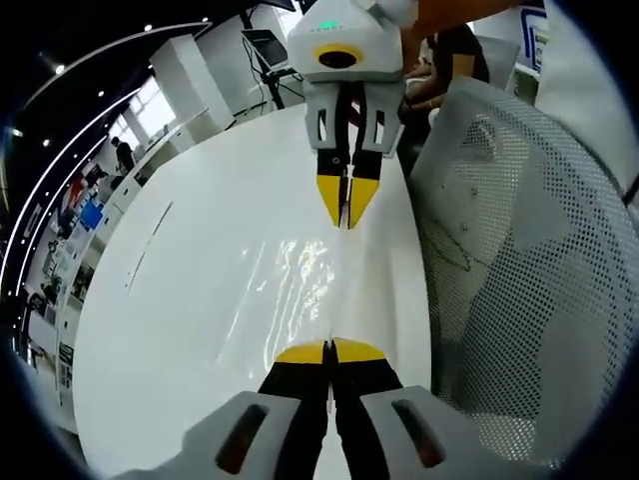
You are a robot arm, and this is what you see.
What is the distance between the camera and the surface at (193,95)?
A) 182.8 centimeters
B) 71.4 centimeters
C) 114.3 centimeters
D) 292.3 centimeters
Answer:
D)
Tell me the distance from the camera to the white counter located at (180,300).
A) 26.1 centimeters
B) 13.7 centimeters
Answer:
A)
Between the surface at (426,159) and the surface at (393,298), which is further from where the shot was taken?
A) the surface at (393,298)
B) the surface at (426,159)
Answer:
B)
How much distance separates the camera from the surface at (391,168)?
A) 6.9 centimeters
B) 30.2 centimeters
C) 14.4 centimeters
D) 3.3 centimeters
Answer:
B)
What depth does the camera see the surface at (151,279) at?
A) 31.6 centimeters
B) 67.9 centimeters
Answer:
A)
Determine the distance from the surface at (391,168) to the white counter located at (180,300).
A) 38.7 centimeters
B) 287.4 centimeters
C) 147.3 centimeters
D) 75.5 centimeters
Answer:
A)
